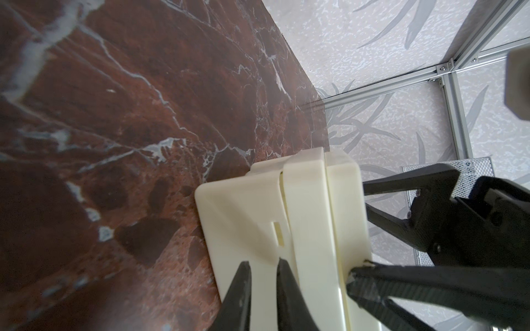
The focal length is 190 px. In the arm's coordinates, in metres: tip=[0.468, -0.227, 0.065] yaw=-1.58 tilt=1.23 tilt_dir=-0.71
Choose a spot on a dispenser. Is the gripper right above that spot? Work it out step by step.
Dispenser: at (252, 223)
Going straight down, the gripper lands at: (193, 263)
Offset right in the picture ≈ 0.002 m
Offset up in the picture ≈ 0.021 m
Picture right, in the arm's axes = (cos(yaw), sin(yaw)) = (cos(-1.58), sin(-1.58)) = (-0.009, -1.000)
Picture up, in the arm's axes = (-sin(yaw), cos(yaw)) = (1.000, -0.009)
Move = offset right × picture right + offset up × picture up = 0.002 × (-0.009, -1.000) + 0.021 × (1.000, -0.009) = (0.021, -0.002) m
New position = tip + move = (0.468, -0.227) + (0.021, -0.002) = (0.489, -0.229) m
Length of the move = √(0.021² + (-0.002)²) = 0.021 m
Lined up (within 0.02 m)? 0.021 ≥ 0.02, so no
